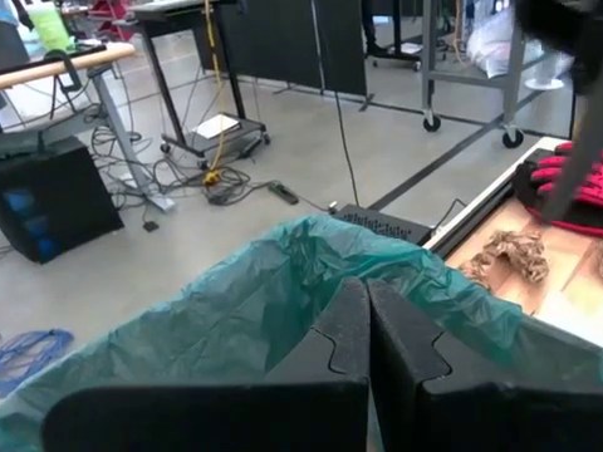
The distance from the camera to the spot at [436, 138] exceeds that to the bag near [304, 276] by 238.8 centimeters.
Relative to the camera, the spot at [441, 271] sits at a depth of 18.3 centimeters.
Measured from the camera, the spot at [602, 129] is 11.9 centimeters away.
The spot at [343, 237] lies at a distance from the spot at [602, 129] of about 13.3 centimeters.
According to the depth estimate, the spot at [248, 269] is 22.8 centimeters from the camera.
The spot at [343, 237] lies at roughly 22.6 centimeters from the camera.
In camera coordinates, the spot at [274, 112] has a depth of 354.0 centimeters.
